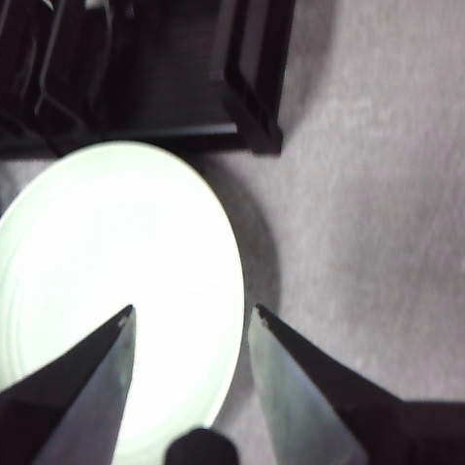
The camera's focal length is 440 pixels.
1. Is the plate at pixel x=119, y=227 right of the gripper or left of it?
left
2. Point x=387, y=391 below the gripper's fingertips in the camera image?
yes
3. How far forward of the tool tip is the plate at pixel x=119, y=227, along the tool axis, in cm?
16.4 centimetres
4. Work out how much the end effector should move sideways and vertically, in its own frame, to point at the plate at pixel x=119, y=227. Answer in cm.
left: 5.1 centimetres, down: 3.3 centimetres
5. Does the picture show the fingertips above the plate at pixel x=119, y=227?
no
